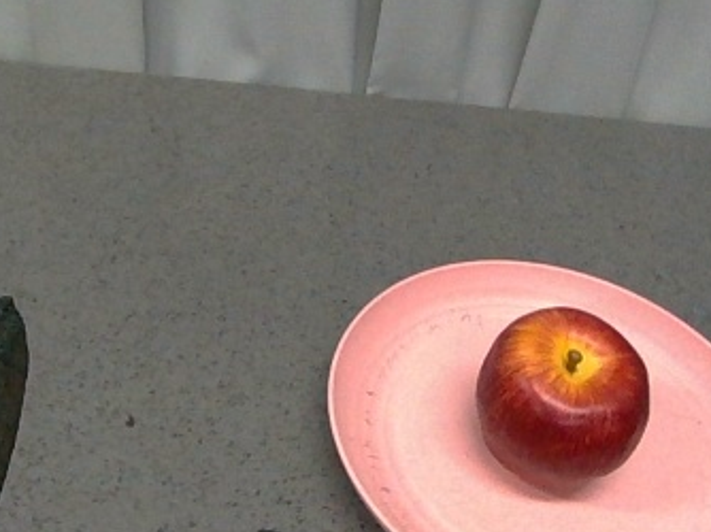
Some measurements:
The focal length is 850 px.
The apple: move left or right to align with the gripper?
Left.
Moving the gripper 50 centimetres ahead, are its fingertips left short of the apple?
No.
